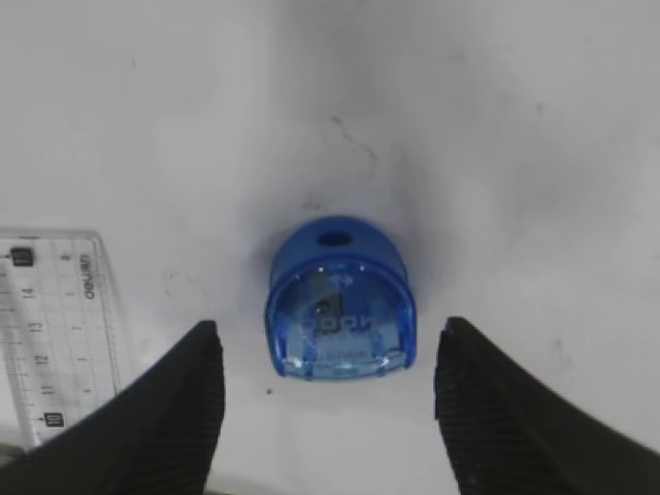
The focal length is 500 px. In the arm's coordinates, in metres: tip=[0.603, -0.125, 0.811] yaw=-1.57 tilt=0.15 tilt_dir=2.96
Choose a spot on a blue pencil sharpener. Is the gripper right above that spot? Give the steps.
Blue pencil sharpener: pixel (341, 299)
Spot straight below the gripper: (327, 334)
Gap right in the image ≈ 0.004 m
Gap up in the image ≈ 0.012 m
Image right, in the arm's axes = (cos(yaw), sin(yaw)) = (cos(-1.57), sin(-1.57)) = (0.001, -1.000)
Image up, in the arm's axes = (-sin(yaw), cos(yaw)) = (1.000, 0.001)
Move = gap right × image right + gap up × image up = 0.004 × (0.001, -1.000) + 0.012 × (1.000, 0.001) = (0.012, -0.004) m
New position = tip + move = (0.603, -0.125) + (0.012, -0.004) = (0.615, -0.129) m
Length of the move = √(0.012² + (-0.004)²) = 0.013 m
Lined up (within 0.02 m)? 0.013 < 0.02, so yes
